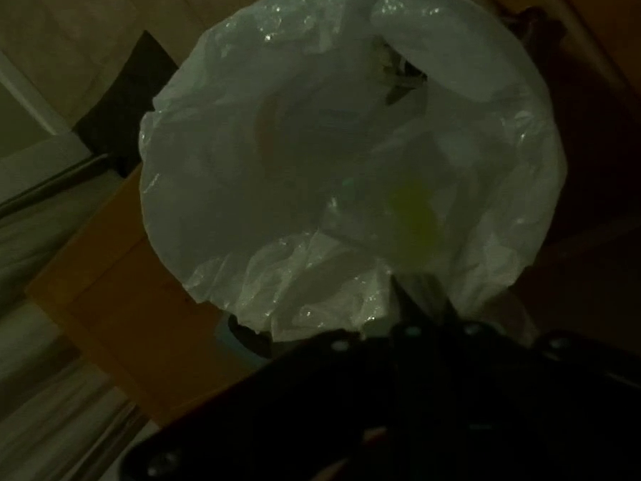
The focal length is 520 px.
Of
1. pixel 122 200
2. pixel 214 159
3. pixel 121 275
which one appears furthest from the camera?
pixel 121 275

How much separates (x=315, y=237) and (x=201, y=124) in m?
0.11

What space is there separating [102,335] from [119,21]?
1.19 meters

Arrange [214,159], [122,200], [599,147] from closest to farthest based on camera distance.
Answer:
[214,159], [599,147], [122,200]

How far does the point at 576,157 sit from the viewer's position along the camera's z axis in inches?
21.49

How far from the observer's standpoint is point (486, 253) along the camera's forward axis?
0.26 metres

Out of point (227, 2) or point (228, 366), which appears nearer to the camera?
point (228, 366)

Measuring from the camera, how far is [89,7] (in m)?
1.82

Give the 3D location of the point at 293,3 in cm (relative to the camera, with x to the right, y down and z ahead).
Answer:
(-1.3, -11.8, 26.1)

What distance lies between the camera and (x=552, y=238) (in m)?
0.60

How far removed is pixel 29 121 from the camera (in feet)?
6.69

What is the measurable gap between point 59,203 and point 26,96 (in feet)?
1.62

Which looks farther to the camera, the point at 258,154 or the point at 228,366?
the point at 228,366

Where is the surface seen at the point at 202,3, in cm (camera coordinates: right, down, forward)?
(-36.7, -73.7, 163.5)

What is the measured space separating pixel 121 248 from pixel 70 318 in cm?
31.3

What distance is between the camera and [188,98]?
1.016 feet

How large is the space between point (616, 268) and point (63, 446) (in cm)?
153.8

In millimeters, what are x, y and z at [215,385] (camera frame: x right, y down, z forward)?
(-210, 290, 1050)

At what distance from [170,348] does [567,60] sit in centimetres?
85.8

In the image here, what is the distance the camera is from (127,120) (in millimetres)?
2015

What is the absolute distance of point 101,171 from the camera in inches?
83.43

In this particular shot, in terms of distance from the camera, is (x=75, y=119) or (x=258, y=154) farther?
(x=75, y=119)

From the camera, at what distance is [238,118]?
1.120 ft
